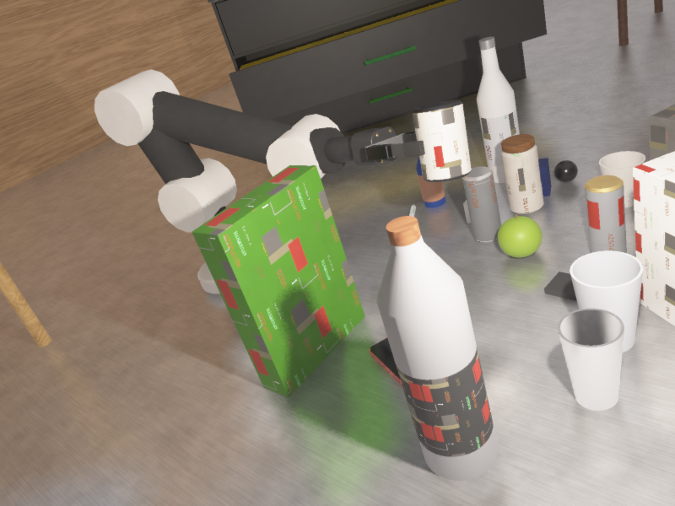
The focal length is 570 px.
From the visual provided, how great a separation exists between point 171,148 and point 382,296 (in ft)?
2.183

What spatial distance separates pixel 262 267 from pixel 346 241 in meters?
0.464

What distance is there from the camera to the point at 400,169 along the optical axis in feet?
4.868

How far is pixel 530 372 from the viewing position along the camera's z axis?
2.463ft

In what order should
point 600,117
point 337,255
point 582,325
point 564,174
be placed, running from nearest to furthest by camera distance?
point 582,325
point 337,255
point 564,174
point 600,117

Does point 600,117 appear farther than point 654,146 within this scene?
Yes

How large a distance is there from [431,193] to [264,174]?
700mm

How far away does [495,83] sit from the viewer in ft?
3.775

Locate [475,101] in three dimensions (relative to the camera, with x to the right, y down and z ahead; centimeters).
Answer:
(43.4, -47.6, 178.6)

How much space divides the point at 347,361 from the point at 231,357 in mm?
219

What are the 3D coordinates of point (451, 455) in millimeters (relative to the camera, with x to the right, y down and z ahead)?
(125, 222, 622)

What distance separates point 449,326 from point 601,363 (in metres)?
0.206

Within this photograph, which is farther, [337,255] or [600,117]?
[600,117]

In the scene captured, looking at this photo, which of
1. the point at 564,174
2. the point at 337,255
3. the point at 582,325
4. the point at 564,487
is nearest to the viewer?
the point at 564,487

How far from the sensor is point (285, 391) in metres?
0.837

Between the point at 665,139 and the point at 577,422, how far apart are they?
51.3 centimetres

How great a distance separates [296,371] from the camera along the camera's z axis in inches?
33.38

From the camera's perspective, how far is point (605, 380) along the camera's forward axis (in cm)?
63.9

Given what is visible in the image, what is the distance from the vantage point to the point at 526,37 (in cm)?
154.6

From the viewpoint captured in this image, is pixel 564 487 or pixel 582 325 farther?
pixel 582 325

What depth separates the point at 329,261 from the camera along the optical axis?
2.879ft

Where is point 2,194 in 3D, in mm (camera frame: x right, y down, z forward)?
(-1514, -265, 2564)

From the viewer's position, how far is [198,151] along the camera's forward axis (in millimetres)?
2229
